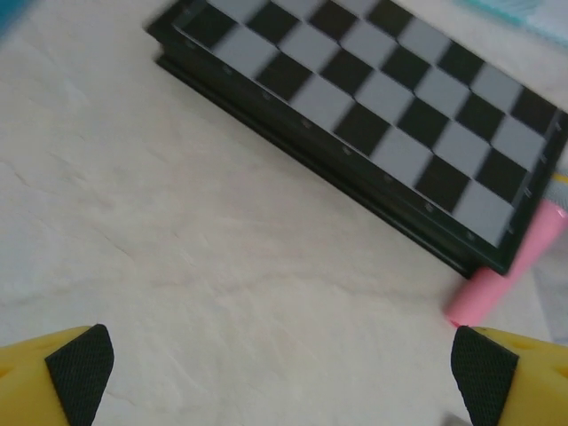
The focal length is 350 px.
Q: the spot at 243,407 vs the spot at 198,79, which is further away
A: The spot at 198,79, I'd say.
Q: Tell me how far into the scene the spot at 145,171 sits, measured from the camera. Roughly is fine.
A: Roughly 299 mm.
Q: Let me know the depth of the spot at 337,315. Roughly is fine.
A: Roughly 285 mm.
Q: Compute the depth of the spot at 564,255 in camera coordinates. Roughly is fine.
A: 324 mm or so.
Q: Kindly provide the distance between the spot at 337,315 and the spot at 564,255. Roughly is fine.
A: That's roughly 228 mm.
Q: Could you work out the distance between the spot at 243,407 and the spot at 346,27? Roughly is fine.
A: It's about 332 mm.
